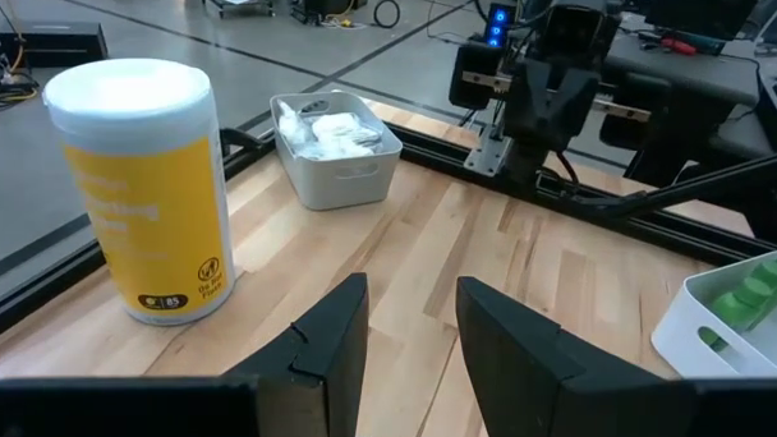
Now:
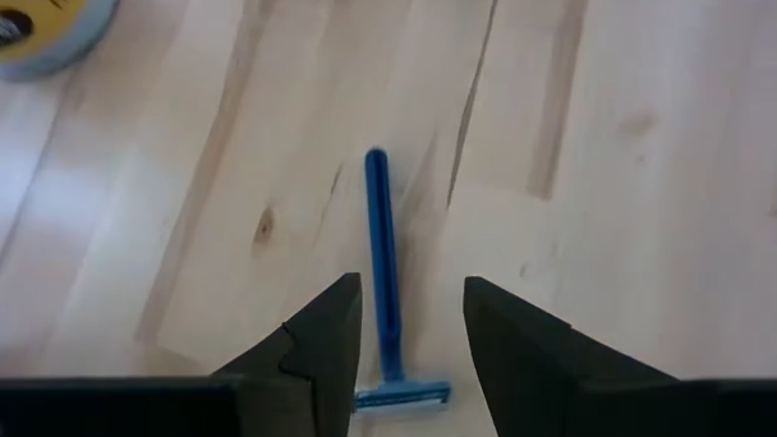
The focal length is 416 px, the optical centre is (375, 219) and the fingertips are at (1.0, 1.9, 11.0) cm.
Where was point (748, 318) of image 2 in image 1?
out of view
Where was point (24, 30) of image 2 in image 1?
[181, 304]
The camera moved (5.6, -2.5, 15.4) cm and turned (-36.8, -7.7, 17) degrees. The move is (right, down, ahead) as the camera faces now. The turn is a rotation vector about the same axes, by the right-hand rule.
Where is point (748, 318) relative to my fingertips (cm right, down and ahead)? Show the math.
In image 1: out of view, so can't triangulate
Depth by eye ≈ 16.4 cm
Right of the camera ≈ 14.9 cm
Down from the camera ≈ 4.0 cm
From the fingertips = (right, down, depth) - fingertips = (14.9, 4.0, 16.4) - (1.0, 1.9, 11.0) = (13.9, 2.1, 5.4) cm
Is that point where the fingertips would close? no
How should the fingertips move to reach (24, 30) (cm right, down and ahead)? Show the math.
In image 1: (181, 304)
Lens distortion: small
Without the rotation = (181, 304) rotated by (36.8, 7.7, -17) degrees = (232, 77)
Disparity in x = 232 - 24 = 208 px
Pixels from centre = 232 - 375 = -143 px
Depth = (focal length * move right - pixels from centre * move ahead) / disparity = (416 * 5.6 - (-143) * 15.4) / 208 = (2329.6 - (-2202.2)) / 208 = 4531.8 / 208 = 21.8 cm
Right of the camera ≈ -18.6 cm
Down from the camera ≈ -10.1 cm
From the fingertips = (right, down, depth) - fingertips = (-18.6, -10.1, 21.8) - (1.0, 1.9, 11.0) = (-19.6, -12.0, 10.8) cm
Is that point where the fingertips would close? no
